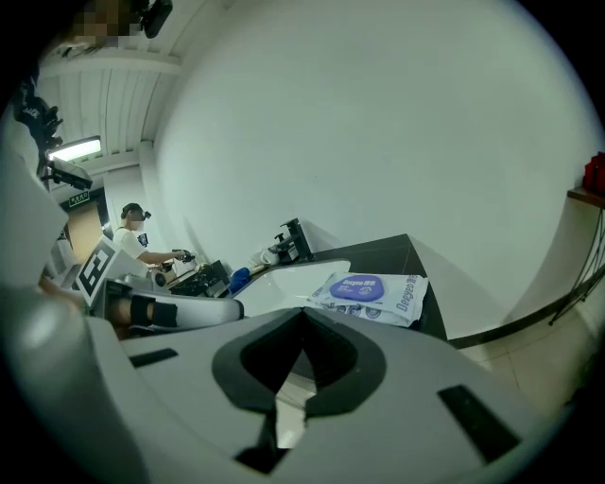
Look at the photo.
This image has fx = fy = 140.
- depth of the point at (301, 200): 58.4 cm
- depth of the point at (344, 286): 27.1 cm
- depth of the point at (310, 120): 44.4 cm
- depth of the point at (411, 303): 16.7 cm
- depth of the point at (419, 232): 41.0 cm
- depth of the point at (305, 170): 52.7 cm
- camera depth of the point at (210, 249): 116.0 cm
